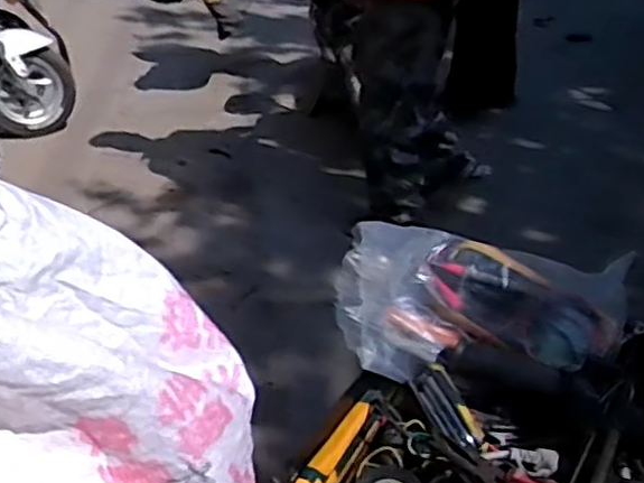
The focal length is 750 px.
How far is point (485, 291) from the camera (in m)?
0.667
